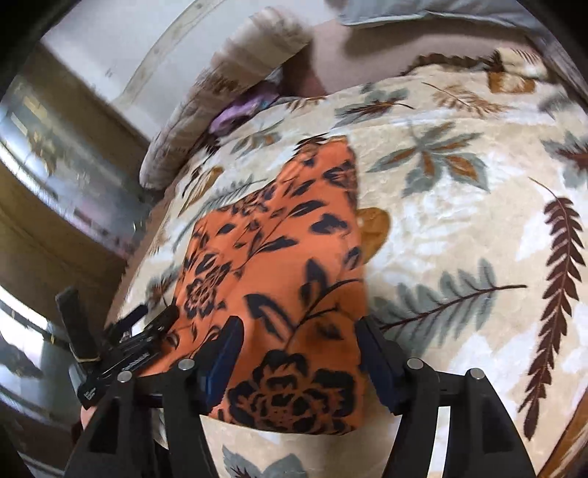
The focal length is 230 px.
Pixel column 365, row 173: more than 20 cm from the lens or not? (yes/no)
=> yes
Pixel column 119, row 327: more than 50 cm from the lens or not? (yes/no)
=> no
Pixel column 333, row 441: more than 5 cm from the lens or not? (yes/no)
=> yes
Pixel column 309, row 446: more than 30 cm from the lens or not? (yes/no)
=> no
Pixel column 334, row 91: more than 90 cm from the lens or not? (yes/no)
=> no
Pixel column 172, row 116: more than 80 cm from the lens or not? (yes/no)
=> no
